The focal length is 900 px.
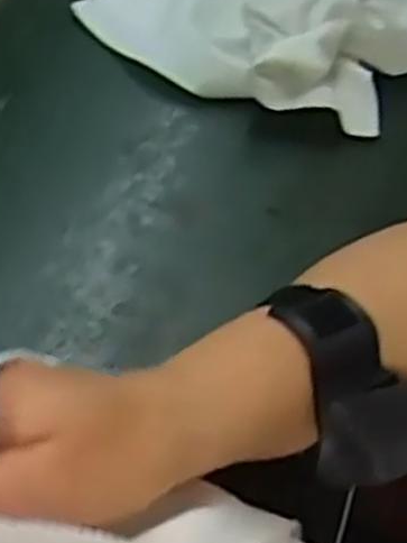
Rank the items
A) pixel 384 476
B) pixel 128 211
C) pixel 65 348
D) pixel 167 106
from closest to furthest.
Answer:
1. pixel 384 476
2. pixel 65 348
3. pixel 128 211
4. pixel 167 106

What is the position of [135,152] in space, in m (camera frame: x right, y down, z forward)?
(-0.040, -0.069, 0.522)

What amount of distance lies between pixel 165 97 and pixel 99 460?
0.963 ft

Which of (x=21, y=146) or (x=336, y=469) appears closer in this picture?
(x=336, y=469)

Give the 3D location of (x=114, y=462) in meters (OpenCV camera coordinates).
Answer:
(-0.031, 0.067, 0.313)

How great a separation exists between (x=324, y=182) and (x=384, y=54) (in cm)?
9.6

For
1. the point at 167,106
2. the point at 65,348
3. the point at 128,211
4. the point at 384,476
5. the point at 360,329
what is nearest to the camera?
the point at 384,476

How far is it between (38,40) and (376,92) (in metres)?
0.211

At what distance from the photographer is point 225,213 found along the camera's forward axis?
1.632 ft

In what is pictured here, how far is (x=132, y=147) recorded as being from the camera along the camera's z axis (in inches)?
20.57

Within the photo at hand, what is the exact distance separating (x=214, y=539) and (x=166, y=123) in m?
0.282

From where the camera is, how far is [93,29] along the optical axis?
1.857 feet

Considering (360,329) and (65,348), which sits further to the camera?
(65,348)

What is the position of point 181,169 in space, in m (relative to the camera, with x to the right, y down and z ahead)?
(-0.013, -0.058, 0.515)

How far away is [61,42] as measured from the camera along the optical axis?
56.1cm

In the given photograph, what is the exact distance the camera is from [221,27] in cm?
56.1

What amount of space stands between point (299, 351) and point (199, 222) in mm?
151

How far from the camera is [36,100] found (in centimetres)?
53.2

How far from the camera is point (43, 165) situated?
0.513 m

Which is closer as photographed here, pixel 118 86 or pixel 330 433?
pixel 330 433

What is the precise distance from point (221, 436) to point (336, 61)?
0.286m

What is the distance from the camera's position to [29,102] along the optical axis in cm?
53.0

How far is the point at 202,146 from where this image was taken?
52.6 cm
